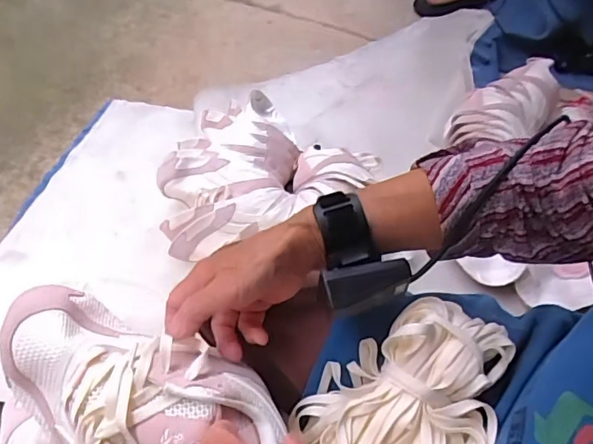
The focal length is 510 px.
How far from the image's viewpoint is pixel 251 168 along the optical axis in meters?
0.917

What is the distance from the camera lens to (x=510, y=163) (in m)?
0.369

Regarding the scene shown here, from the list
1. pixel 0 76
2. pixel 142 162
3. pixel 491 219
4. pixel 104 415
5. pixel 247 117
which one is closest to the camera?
pixel 104 415

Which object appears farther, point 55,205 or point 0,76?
point 0,76

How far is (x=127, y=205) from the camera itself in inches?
43.32

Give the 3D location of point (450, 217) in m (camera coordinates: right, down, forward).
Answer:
(0.115, -0.003, 0.379)

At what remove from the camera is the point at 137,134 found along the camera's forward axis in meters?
1.190

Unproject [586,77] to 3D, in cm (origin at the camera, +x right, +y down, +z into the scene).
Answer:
(75.4, -37.4, 131.7)

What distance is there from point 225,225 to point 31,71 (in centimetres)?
92.0

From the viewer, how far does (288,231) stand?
376 millimetres

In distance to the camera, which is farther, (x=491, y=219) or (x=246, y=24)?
(x=246, y=24)

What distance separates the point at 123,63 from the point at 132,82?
7.8cm

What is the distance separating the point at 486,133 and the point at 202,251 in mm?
573

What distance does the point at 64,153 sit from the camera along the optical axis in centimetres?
118.2

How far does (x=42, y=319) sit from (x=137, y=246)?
2.098 ft

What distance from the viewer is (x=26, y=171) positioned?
1.157 metres

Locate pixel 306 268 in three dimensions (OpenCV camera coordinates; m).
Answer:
(0.008, 0.036, 0.389)

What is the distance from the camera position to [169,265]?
0.969 m

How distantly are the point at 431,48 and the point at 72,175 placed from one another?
3.029ft

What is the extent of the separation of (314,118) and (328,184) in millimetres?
359

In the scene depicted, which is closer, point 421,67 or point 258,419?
point 258,419

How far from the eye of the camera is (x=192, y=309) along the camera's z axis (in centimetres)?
36.7

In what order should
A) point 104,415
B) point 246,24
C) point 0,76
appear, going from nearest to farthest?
point 104,415 < point 0,76 < point 246,24
